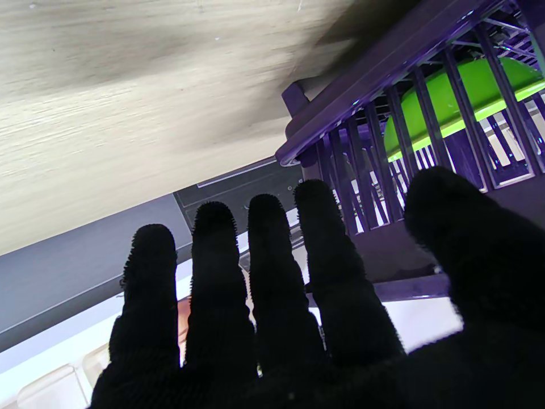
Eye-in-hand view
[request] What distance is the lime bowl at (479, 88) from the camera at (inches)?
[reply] 8.2in
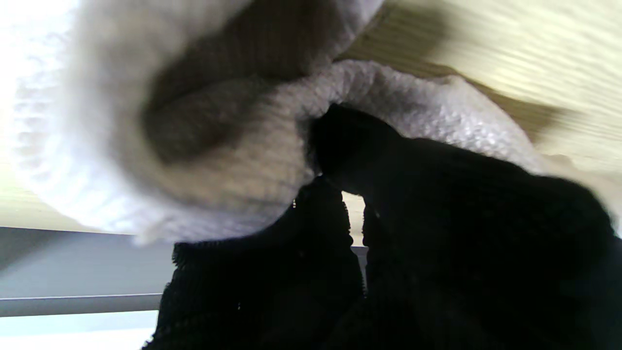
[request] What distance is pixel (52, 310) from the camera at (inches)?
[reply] 17.1in
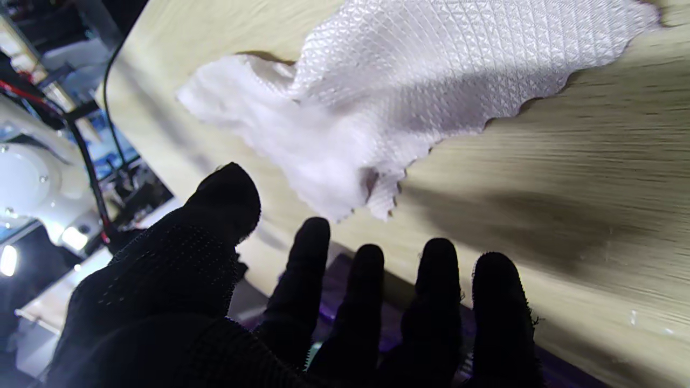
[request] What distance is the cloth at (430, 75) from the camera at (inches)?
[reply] 4.8in
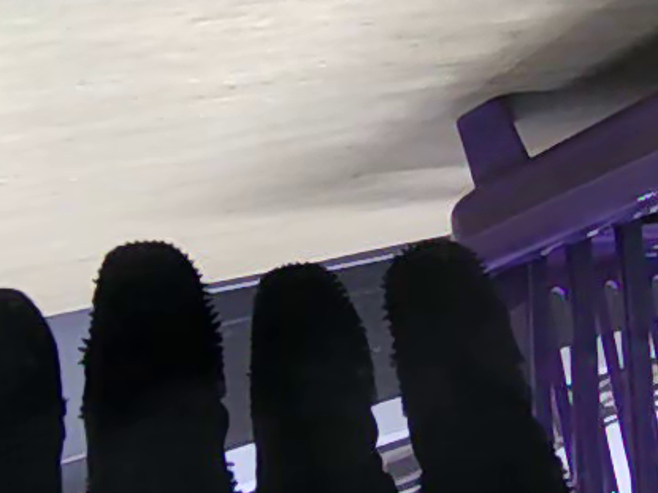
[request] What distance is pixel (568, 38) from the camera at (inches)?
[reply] 11.8in
